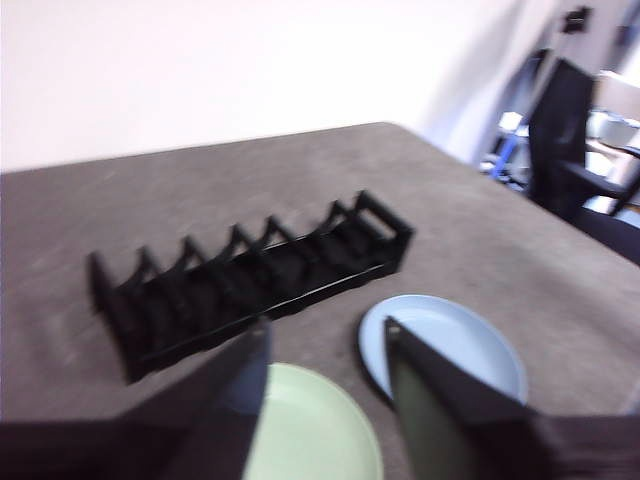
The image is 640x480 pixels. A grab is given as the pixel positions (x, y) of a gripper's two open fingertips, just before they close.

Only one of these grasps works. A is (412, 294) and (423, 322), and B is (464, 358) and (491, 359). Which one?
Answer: A

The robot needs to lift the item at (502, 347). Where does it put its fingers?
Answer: [[347, 334], [387, 338]]

